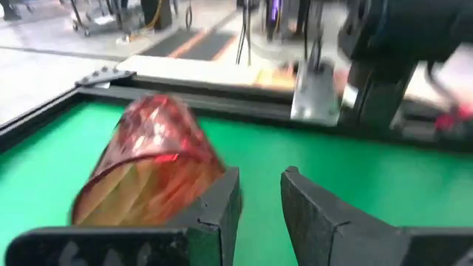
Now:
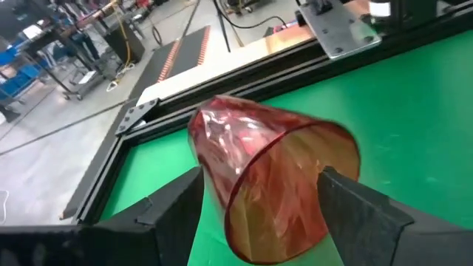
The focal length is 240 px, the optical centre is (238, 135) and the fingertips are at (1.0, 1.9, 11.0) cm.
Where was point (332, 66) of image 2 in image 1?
[292, 121]
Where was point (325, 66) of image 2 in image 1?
[286, 117]
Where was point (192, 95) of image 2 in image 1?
[167, 86]
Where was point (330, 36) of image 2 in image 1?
[305, 94]
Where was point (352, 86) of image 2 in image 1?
[303, 147]
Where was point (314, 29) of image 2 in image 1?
[297, 81]
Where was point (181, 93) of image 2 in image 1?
[159, 79]
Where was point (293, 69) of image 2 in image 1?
[262, 109]
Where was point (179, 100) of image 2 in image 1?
[152, 83]
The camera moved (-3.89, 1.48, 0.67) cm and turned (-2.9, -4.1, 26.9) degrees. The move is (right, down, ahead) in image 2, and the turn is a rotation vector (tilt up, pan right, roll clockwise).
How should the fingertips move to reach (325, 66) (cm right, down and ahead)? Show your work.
Same point in image 1: (286, 117)
Lens distortion: small
With the camera's turn undone = (286, 117) rotated by (2.9, 4.1, -26.9) degrees = (287, 81)
Disparity in x = 287 - 325 = -38 px
Pixels from centre = 287 - 238 = 49 px
Depth = (focal length * move right - pixels from centre * move ahead) / disparity = (240 * (-3.89) - 49 * 0.67) / (-38) = (-933.6 - 32.83) / (-38) = -966.43 / (-38) = 25.4 cm
Right of the camera = (x - centre x) * depth / focal length = (325 - 238) * 25.4 / 240 = 9.2 cm
Down from the camera = (y - centre y) * depth / focal length = (66 - 135) * 25.4 / 240 = -7.3 cm
Offset = (right, down, depth) - fingertips = (9.2, -7.3, 25.4) - (1.0, 1.9, 11.0) = (8.2, -9.2, 14.4) cm
Would the fingertips close on that exact spot? no
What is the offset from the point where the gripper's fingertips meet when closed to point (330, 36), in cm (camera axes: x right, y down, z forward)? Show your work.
Same point in image 1: (305, 94)
Lens distortion: small
With the camera's turn undone = (305, 94) rotated by (2.9, 4.1, -26.9) degrees = (295, 50)
Disparity in x = 295 - 330 = -35 px
Pixels from centre = 295 - 238 = 57 px
Depth = (focal length * move right - pixels from centre * move ahead) / disparity = (240 * (-3.89) - 57 * 0.67) / (-35) = (-933.6 - 38.19) / (-35) = -971.79 / (-35) = 27.8 cm
Right of the camera = (x - centre x) * depth / focal length = (330 - 238) * 27.8 / 240 = 10.7 cm
Down from the camera = (y - centre y) * depth / focal length = (36 - 135) * 27.8 / 240 = -11.5 cm
Offset = (right, down, depth) - fingertips = (10.7, -11.5, 27.8) - (1.0, 1.9, 11.0) = (9.7, -13.4, 16.8) cm
Would the fingertips close on that exact spot? no
